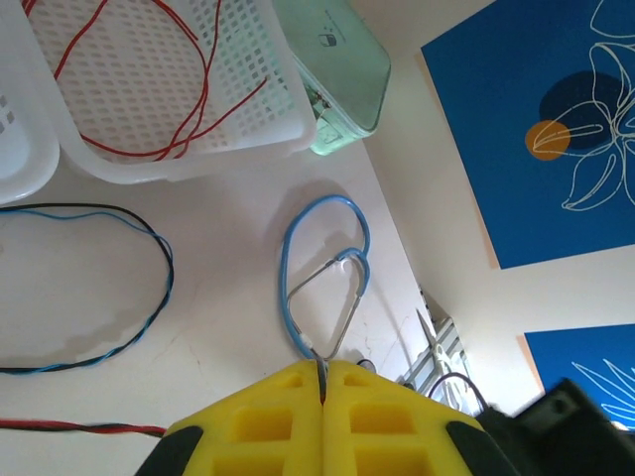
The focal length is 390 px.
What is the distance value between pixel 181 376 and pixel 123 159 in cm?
21.4

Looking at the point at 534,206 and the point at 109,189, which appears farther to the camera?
the point at 534,206

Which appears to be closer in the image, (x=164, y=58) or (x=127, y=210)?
(x=127, y=210)

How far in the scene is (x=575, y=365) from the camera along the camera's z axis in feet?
2.163

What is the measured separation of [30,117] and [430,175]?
0.621 metres

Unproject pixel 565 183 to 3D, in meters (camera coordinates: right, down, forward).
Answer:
(0.383, -0.083, 0.600)

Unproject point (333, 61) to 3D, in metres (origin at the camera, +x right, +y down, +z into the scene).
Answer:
(0.022, -0.241, 0.534)

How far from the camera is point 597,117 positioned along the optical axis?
1.820 ft

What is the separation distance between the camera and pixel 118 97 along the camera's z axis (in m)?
0.382

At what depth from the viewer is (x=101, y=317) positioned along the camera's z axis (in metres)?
0.329

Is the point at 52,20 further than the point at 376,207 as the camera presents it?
No

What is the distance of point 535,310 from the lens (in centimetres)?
67.8

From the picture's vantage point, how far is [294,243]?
0.514m

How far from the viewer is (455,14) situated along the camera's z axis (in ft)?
2.054

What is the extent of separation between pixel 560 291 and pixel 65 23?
0.758m

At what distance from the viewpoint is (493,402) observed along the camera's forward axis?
30.16 inches

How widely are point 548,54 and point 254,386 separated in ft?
2.212

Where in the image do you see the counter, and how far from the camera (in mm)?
(229, 298), 423 mm
